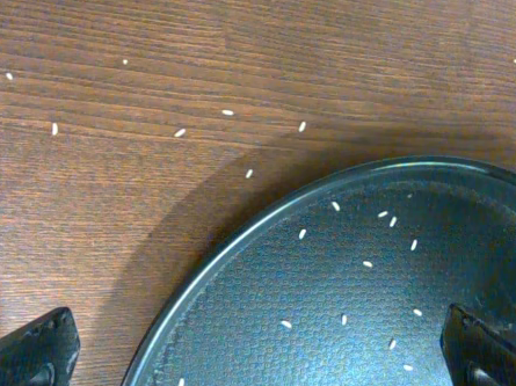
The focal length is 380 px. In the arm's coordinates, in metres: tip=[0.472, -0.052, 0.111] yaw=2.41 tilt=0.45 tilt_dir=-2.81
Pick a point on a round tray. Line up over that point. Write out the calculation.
Round tray: at (302, 319)
Where the gripper would land: (212, 239)
Offset right in the picture ≈ 0.053 m
Offset up in the picture ≈ -0.049 m
Picture right, in the arm's axes = (cos(yaw), sin(yaw)) = (cos(2.41), sin(2.41)) = (-0.744, 0.668)
Picture up, in the arm's axes = (-sin(yaw), cos(yaw)) = (-0.668, -0.744)
Move = offset right * picture right + offset up * picture up = 0.053 * (-0.744, 0.668) + (-0.049) * (-0.668, -0.744) = (-0.007, 0.072) m
Target = tip + move = (0.472, -0.052) + (-0.007, 0.072) = (0.465, 0.020) m
Length of the move = sqrt((-0.007)^2 + 0.072^2) = 0.072 m
Already lined up (within 0.02 m)? 0.072 >= 0.02, so no
